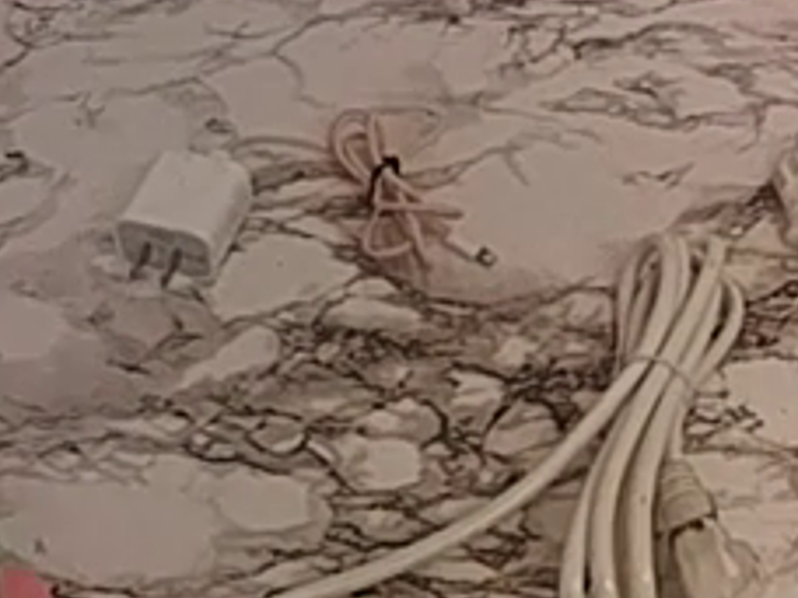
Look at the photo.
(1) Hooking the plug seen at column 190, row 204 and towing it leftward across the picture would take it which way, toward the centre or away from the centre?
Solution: away from the centre
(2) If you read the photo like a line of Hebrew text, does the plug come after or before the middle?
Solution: after
